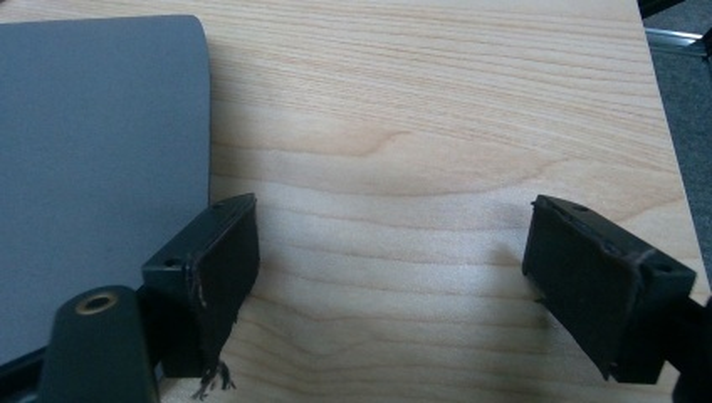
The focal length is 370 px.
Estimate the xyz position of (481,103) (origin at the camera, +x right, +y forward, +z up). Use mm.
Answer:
(47, 137, 37)

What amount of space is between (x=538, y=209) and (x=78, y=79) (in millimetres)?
162

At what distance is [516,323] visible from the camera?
0.10 m

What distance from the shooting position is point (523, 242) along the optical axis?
0.374 ft

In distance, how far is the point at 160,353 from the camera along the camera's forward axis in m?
0.07

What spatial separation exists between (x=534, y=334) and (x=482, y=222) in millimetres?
35

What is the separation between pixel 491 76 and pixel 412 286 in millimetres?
90

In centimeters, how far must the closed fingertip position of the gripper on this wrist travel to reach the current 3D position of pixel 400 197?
1.3

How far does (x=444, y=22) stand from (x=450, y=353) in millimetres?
132

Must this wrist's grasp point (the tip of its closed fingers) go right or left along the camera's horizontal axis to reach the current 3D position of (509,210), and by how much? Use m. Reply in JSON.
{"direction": "right", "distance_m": 0.041}

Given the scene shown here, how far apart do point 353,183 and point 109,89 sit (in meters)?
0.09

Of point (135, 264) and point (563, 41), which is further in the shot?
point (563, 41)

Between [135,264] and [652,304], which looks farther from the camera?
[135,264]

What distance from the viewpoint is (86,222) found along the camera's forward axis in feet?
0.37

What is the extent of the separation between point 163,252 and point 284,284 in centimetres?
4.6

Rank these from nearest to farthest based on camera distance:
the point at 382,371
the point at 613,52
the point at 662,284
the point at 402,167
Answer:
the point at 662,284 < the point at 382,371 < the point at 402,167 < the point at 613,52

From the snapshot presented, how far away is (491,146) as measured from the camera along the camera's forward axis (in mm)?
129

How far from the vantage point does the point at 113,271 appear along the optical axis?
10.5cm

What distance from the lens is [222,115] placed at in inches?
5.37

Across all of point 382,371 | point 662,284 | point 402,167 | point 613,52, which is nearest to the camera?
point 662,284

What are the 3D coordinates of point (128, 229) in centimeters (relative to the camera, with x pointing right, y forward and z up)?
(-6.9, 11.1, -0.9)

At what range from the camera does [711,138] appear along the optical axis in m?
1.00

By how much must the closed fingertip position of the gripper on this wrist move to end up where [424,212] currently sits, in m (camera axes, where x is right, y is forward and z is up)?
(0.013, 0.006, 0.003)

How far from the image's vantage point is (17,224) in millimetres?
111

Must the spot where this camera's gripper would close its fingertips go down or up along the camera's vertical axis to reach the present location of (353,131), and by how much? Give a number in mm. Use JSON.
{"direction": "up", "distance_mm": 32}

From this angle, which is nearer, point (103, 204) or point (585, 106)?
point (103, 204)

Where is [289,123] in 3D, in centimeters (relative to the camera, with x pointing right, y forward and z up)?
(-2.4, 13.4, 2.8)
